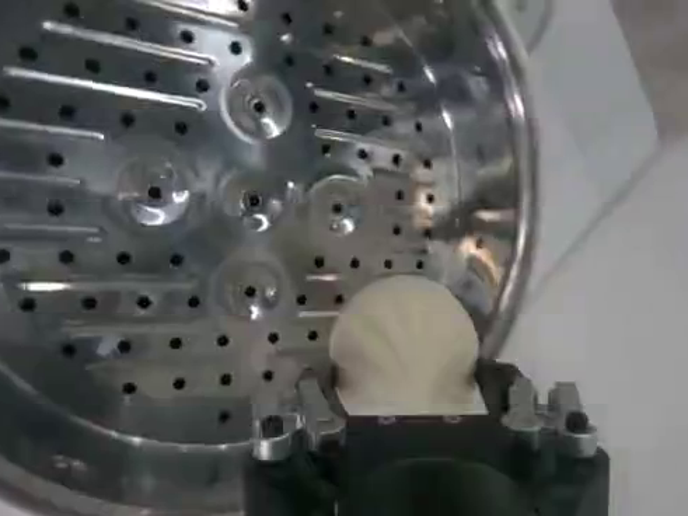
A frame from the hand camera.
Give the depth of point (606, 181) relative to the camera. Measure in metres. approx. 0.589m
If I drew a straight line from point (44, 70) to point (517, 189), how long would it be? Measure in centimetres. approx. 24.8cm
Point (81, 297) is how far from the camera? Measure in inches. approx. 9.6in
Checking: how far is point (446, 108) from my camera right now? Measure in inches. approx. 11.9in
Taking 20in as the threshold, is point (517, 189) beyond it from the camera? no
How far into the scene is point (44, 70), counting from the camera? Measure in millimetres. approx. 228mm
